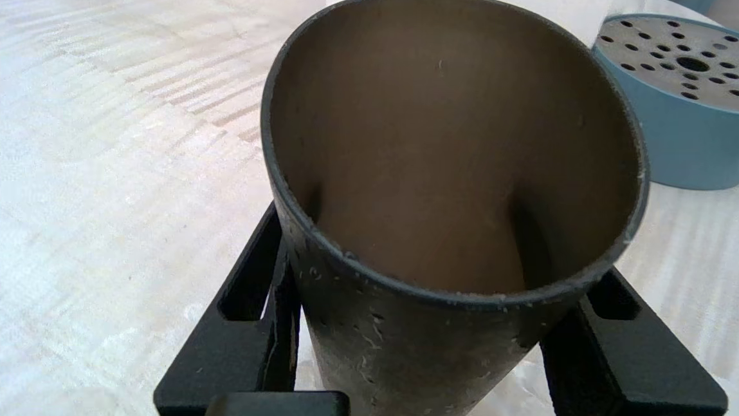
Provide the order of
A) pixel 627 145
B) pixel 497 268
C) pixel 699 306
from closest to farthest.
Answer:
pixel 627 145
pixel 497 268
pixel 699 306

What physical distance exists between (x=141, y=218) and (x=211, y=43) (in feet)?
0.72

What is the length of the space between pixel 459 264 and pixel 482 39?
0.258 feet

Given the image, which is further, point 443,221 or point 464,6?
point 443,221

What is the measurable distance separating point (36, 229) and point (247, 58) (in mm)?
212

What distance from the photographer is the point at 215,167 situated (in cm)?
25.5

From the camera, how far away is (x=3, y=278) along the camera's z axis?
190 millimetres

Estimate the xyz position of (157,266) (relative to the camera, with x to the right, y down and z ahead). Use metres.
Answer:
(-0.099, 0.027, 0.198)

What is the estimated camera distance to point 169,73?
1.111 feet

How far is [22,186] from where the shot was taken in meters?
0.23

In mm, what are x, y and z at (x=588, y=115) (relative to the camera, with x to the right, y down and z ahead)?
(51, -21, 97)

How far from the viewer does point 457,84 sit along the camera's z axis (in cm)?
12.0

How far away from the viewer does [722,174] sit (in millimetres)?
245

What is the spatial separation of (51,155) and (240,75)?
14.3 cm

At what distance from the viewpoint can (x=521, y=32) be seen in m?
0.11

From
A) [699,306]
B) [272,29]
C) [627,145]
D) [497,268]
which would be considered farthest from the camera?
[272,29]

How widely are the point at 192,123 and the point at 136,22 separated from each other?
188 mm

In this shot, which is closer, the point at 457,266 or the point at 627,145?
the point at 627,145

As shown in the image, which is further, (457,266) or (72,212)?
(72,212)

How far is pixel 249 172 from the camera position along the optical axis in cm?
25.4

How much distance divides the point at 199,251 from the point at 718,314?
0.802 ft

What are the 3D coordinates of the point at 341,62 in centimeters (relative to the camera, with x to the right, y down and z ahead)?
(-0.7, -3.7, 10.7)

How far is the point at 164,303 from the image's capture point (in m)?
0.18
